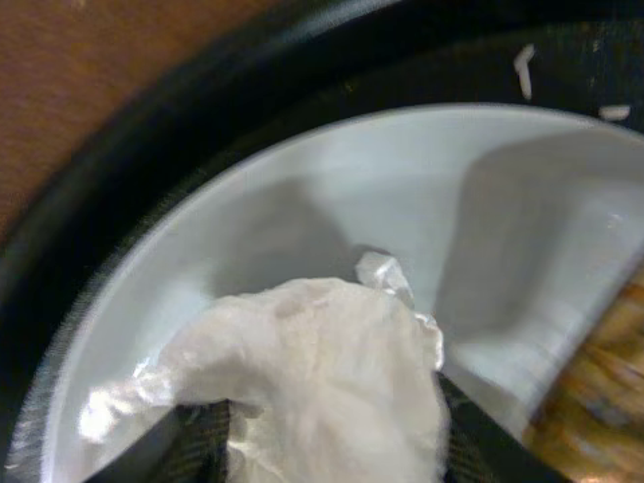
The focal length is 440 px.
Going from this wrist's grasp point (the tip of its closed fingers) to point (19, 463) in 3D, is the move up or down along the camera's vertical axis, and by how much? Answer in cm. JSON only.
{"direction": "down", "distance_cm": 3.0}

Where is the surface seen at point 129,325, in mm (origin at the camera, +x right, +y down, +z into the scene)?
(-46, 20, 104)

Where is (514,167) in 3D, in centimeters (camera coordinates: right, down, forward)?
(4.6, -1.8, 10.2)

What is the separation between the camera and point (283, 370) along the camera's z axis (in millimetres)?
85

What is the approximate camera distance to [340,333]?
0.285 feet

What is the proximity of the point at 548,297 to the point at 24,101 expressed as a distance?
0.146 metres

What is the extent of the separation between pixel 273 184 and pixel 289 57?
2.7cm

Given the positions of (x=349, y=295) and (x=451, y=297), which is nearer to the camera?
(x=349, y=295)

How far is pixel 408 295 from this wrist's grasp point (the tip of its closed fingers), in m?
0.034

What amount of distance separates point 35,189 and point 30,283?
3.0 cm

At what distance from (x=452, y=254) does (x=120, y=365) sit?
3.43 inches

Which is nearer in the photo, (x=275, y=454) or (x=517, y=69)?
(x=275, y=454)

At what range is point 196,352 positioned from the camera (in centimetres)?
9.2

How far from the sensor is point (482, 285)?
0.111m

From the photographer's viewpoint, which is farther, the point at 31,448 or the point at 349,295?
the point at 31,448

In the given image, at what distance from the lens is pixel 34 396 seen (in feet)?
0.398

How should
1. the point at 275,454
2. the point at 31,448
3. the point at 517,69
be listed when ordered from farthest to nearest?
the point at 31,448
the point at 517,69
the point at 275,454

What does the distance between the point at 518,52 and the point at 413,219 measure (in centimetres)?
4.6

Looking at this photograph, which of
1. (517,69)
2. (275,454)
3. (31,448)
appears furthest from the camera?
(31,448)

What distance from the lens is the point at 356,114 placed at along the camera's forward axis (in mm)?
107

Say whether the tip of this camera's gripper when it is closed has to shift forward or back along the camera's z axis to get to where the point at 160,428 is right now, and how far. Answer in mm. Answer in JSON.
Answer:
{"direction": "back", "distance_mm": 26}

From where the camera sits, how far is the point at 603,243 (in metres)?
0.105

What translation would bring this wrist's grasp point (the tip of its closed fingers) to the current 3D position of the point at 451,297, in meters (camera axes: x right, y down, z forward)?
(0.033, -0.020, 0.017)

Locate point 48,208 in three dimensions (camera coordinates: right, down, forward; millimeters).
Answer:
(-60, -7, 97)

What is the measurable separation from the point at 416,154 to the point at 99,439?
103mm

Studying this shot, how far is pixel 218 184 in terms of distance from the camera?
0.091 meters

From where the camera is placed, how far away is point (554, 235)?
4.25 inches
